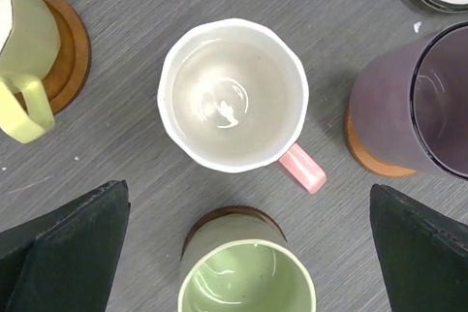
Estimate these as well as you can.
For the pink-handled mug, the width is 0.08 m.
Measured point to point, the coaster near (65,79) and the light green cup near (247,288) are 0.22 m apart.
